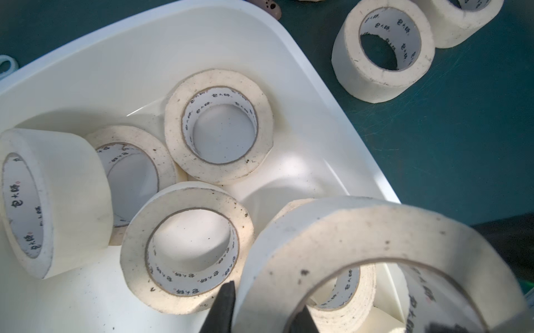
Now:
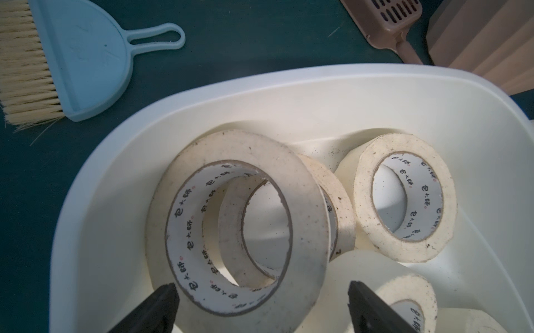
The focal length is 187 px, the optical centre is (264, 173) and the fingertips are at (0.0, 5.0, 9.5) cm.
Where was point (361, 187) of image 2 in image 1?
[172, 134]
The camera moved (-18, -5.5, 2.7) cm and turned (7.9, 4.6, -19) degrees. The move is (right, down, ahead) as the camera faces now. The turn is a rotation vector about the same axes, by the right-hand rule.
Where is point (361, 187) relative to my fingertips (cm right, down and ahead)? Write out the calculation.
In image 1: (172, 134)
Lens distortion: small
Corrected for the turn = (172, 134) rotated by (-7.9, -4.6, 19) degrees = (170, 128)
Parallax in x = 170 - 361 = -191 px
Pixels from centre = 170 - 264 = -94 px
Depth = (focal length * move right - pixels from centre * move ahead) / parallax = (187 * (-18) - (-94) * 2.7) / (-191) = (-3366 - (-253.8)) / (-191) = -3112.2 / (-191) = 16.3 cm
Right of the camera = (x - centre x) * depth / focal length = (361 - 264) * 16.3 / 187 = 8.5 cm
Down from the camera = (y - centre y) * depth / focal length = (187 - 173) * 16.3 / 187 = 1.2 cm
From the fingertips = (right, down, depth) - fingertips = (8.5, 1.2, 16.3) - (0.0, 5.0, 9.5) = (8.5, -3.8, 6.8) cm
If I closed now, would that point be between the fingertips? no
